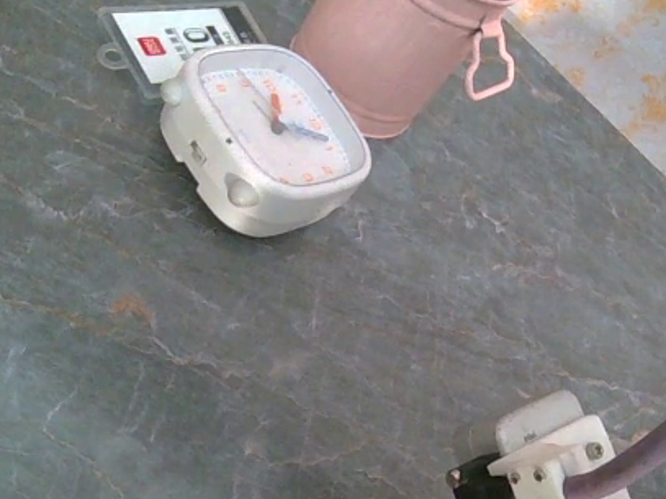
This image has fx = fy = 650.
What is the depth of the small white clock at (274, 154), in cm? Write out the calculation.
Physical size ≈ 9.5 cm
Edges: (208, 51), (316, 219)
Apparent size = √((316 - 208)² + (219 - 51)²) = 200 px
Depth = focal length · physical size / apparent size = 650 · 9.5 / 200 = 30.9 cm
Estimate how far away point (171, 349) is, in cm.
28.3
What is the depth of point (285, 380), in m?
0.304
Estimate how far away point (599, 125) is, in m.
0.558
